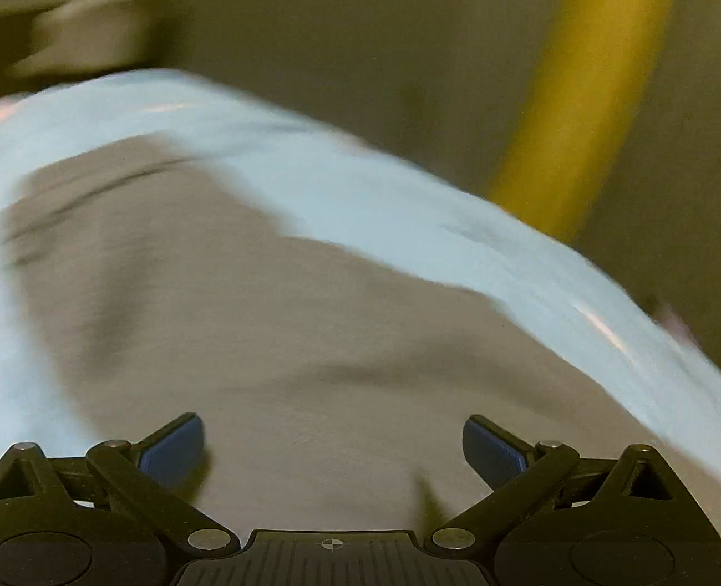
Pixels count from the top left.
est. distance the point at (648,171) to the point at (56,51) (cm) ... 175.9
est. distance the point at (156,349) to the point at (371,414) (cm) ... 11.7
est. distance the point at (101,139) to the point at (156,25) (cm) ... 109.5
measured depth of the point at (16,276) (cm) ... 19.1
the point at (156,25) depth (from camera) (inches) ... 40.5
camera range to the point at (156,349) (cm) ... 19.1
